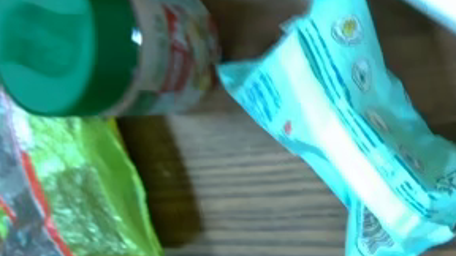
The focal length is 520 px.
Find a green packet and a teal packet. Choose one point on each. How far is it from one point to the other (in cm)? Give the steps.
Green packet: pixel (45, 166), depth ~ 29.7 cm
Teal packet: pixel (320, 94), depth ~ 19.2 cm
Difference in the image plane ~ 15.6 cm
Depth difference = 29.7 - 19.2 = 10.5 cm
Straight-line distance = sqrt(difference in the image plane**2 + depth difference**2) = sqrt(15.6**2 + 10.5**2) = 18.8 cm
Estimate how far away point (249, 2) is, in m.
0.254
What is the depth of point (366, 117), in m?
0.194
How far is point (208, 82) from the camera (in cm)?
26.0
